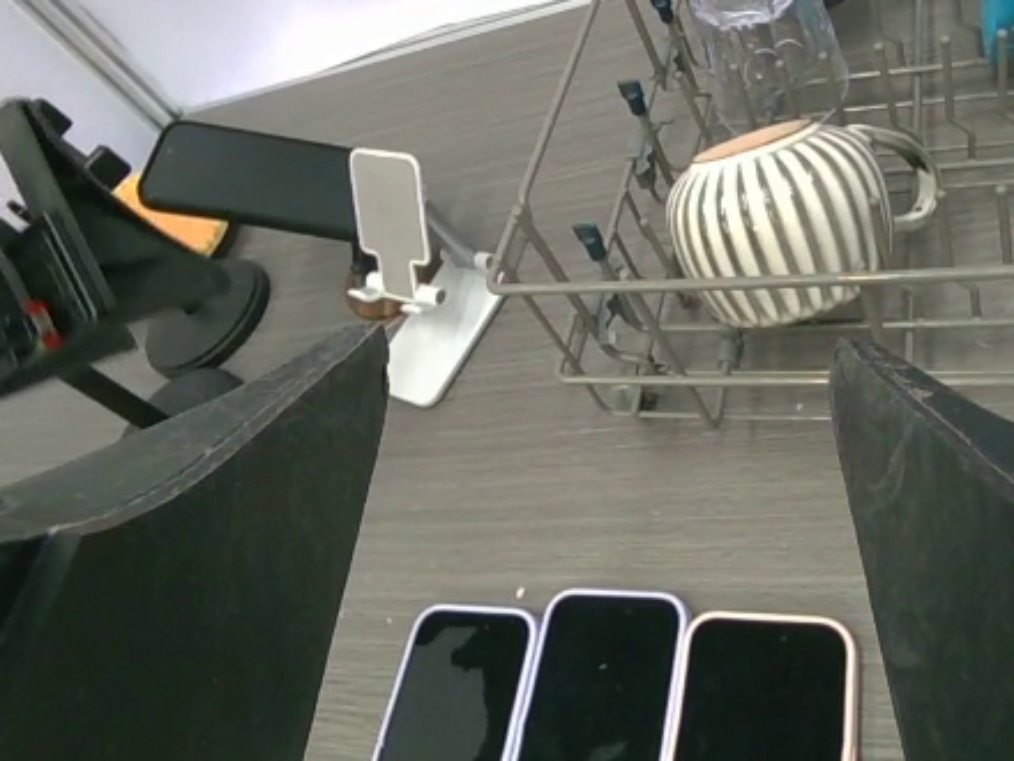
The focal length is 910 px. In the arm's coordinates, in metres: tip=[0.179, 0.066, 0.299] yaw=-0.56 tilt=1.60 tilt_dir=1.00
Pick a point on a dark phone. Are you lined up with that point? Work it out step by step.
Dark phone: pixel (768, 702)
Going straight down, the gripper lands at: (929, 753)
Gap right in the picture: about -0.058 m
Gap up in the picture: about 0.023 m
Picture right, in the arm's axes = (cos(yaw), sin(yaw)) = (cos(-0.56), sin(-0.56)) = (0.847, -0.531)
Picture up, in the arm's axes = (-sin(yaw), cos(yaw)) = (0.531, 0.847)
Move = gap right * picture right + gap up * picture up = -0.058 * (0.847, -0.531) + 0.023 * (0.531, 0.847) = (-0.037, 0.050) m
Goal = tip + move = (0.179, 0.066) + (-0.037, 0.050) = (0.142, 0.116) m
Length of the move = sqrt((-0.037)^2 + 0.050^2) = 0.062 m
Lined up (within 0.02 m)? 0.062 >= 0.02, so no
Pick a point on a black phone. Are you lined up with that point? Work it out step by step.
Black phone: pixel (595, 727)
Going straight down, the gripper lands at: (929, 753)
Gap right in the picture: about -0.137 m
Gap up in the picture: about 0.020 m
Picture right, in the arm's axes = (cos(yaw), sin(yaw)) = (cos(-0.56), sin(-0.56)) = (0.847, -0.531)
Picture up, in the arm's axes = (-sin(yaw), cos(yaw)) = (0.531, 0.847)
Move = gap right * picture right + gap up * picture up = -0.137 * (0.847, -0.531) + 0.020 * (0.531, 0.847) = (-0.105, 0.090) m
Goal = tip + move = (0.179, 0.066) + (-0.105, 0.090) = (0.074, 0.156) m
Length of the move = sqrt((-0.105)^2 + 0.090^2) = 0.138 m
Lined up (within 0.02 m)? 0.138 >= 0.02, so no
